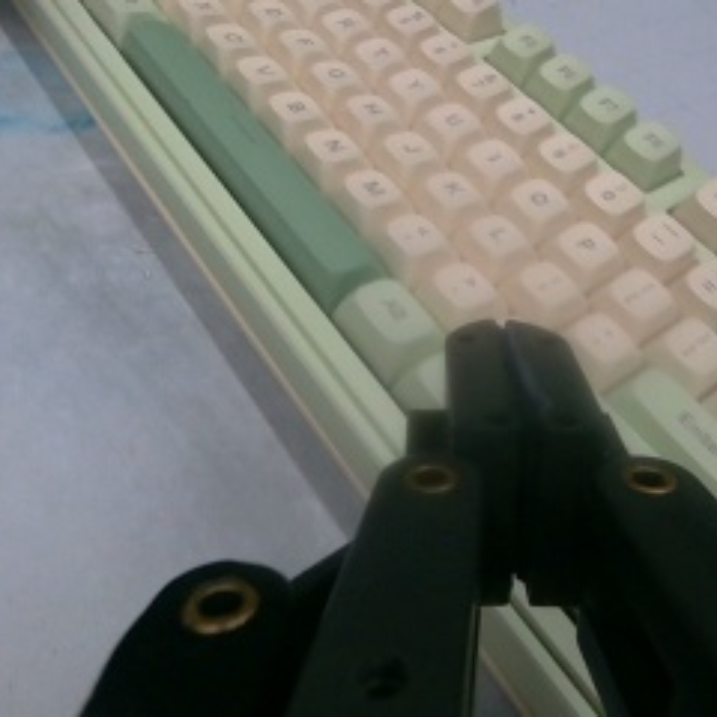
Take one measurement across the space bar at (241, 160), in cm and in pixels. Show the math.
Physical span ~ 1.6 cm
Endpoints: (221, 178), (269, 138)
Span in the image = sqrt((269 - 221)**2 + (178 - 138)**2) = 62 px
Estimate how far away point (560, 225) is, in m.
0.173
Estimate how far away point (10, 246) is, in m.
0.168
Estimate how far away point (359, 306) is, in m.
0.144
